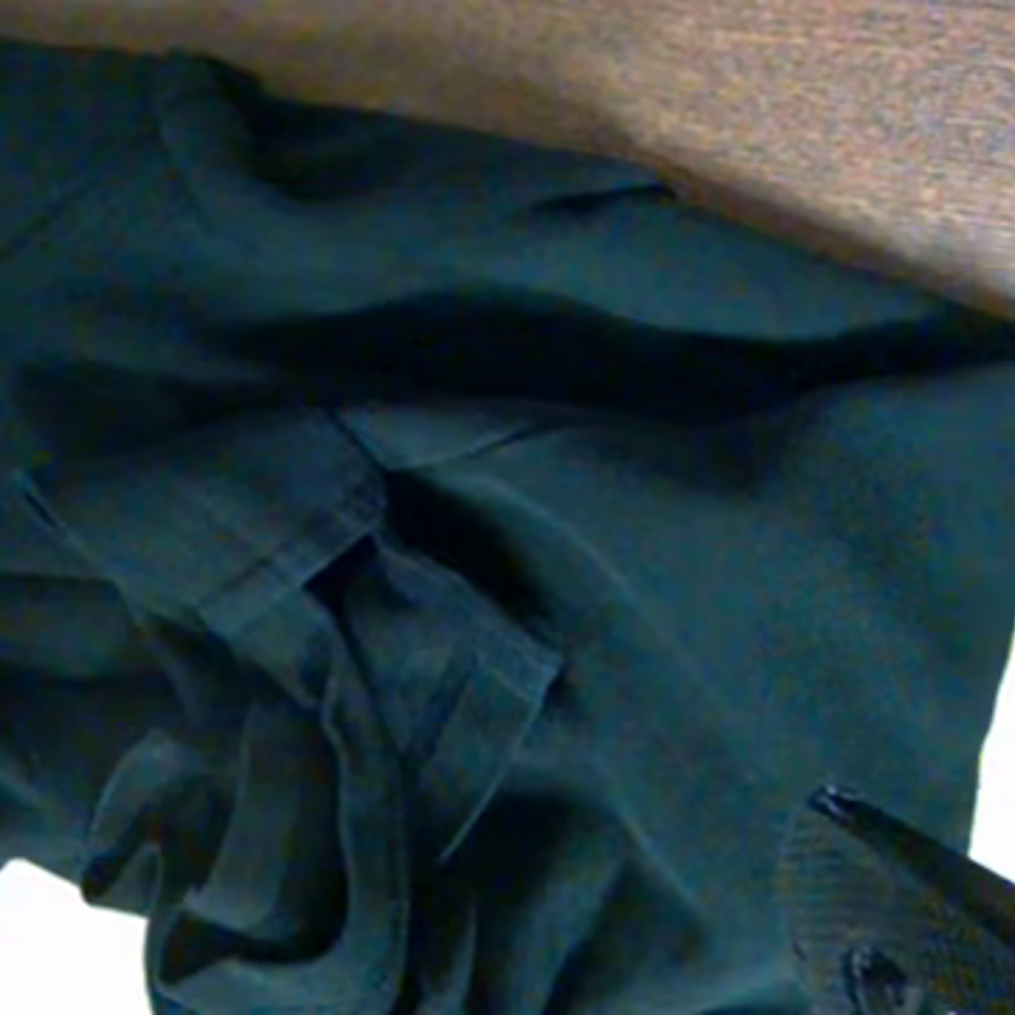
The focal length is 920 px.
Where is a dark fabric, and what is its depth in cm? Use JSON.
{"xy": [195, 463], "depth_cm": 18.1}
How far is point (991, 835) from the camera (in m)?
0.187
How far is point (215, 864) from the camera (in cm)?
18.2
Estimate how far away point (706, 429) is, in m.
0.169
